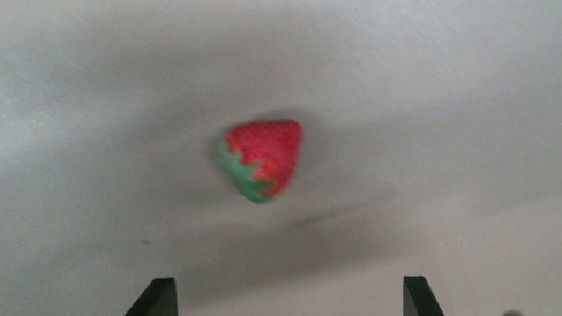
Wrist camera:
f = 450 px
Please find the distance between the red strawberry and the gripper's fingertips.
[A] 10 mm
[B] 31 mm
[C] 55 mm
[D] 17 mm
C
